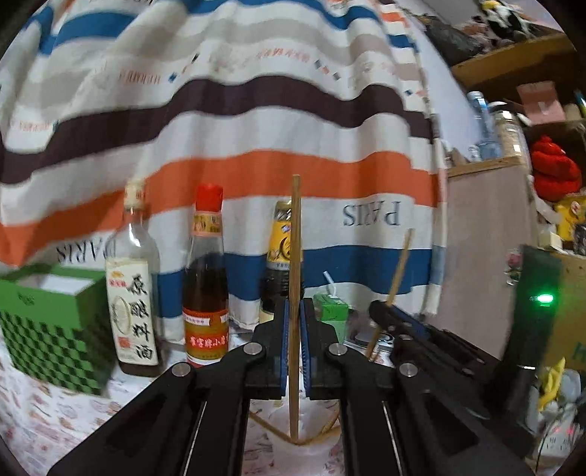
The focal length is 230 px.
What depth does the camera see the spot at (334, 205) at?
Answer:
Approx. 37.0 cm.
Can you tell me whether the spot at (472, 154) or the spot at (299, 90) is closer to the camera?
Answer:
The spot at (299, 90).
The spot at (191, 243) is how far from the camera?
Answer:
Approx. 26.7 cm.
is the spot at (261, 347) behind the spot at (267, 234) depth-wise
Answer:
No.
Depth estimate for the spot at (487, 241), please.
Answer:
Approx. 27.2 cm.
